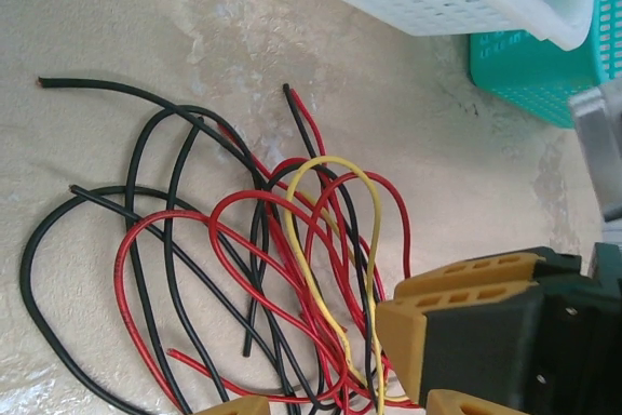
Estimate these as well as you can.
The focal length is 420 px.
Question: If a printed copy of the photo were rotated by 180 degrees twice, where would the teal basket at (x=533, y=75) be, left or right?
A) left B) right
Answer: B)

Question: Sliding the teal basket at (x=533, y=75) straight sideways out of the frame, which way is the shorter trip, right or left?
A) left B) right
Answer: B)

